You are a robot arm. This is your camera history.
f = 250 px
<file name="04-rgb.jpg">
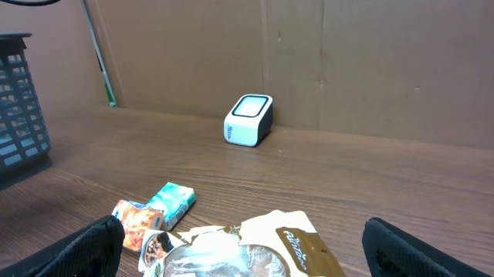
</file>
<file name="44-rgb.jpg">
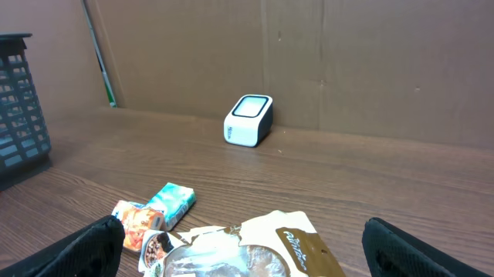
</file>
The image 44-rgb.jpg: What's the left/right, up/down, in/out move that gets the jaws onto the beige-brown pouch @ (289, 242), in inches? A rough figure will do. 2 inches to the right, 6 inches down and 5 inches forward to reach the beige-brown pouch @ (289, 242).
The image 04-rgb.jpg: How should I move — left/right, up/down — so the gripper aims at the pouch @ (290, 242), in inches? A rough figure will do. It needs 2 inches to the right and 6 inches down.
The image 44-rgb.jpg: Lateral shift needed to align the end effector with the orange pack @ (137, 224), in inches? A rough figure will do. It comes to 5 inches to the left.
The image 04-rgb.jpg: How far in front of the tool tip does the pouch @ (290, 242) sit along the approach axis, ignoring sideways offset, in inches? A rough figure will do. 5 inches more.
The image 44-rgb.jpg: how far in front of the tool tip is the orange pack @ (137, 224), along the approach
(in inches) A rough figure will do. About 7 inches, forward only.
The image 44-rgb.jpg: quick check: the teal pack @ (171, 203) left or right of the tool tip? Easy: left.
